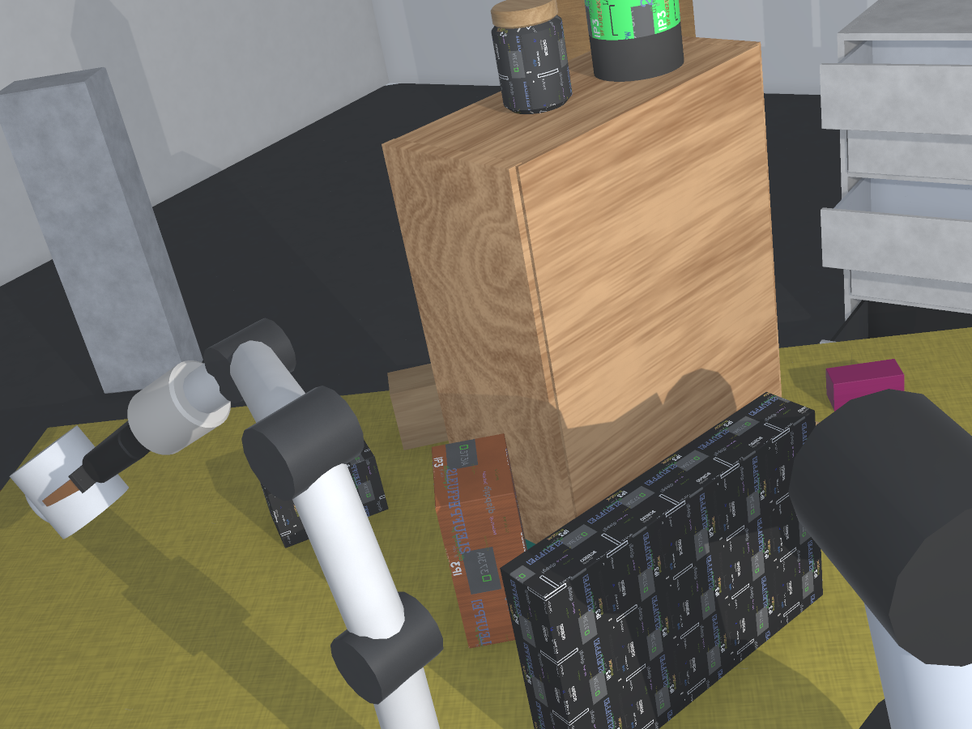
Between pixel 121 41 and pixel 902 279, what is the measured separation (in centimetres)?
308.2

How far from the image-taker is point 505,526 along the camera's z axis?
101.5cm

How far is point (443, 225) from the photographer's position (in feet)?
3.475

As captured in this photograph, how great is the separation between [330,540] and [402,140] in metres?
0.440

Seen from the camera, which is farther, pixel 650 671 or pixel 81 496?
pixel 81 496

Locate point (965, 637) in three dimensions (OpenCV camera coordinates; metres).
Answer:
(0.242, 0.138, 0.591)

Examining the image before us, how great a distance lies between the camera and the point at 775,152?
3.970 metres

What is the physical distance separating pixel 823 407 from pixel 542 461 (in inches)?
15.38

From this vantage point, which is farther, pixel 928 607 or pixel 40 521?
pixel 40 521

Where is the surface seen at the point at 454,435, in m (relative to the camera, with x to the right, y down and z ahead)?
(-0.033, 0.074, 1.216)

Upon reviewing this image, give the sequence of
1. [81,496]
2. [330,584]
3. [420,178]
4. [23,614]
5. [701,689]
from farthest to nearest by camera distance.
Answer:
[23,614]
[81,496]
[420,178]
[701,689]
[330,584]

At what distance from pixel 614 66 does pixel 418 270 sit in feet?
0.879

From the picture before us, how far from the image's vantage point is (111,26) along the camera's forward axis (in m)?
4.340

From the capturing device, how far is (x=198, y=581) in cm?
124.5

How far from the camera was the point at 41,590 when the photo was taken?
4.199 feet

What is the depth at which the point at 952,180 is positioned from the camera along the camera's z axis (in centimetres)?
242.4

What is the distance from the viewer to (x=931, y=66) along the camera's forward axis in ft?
7.163

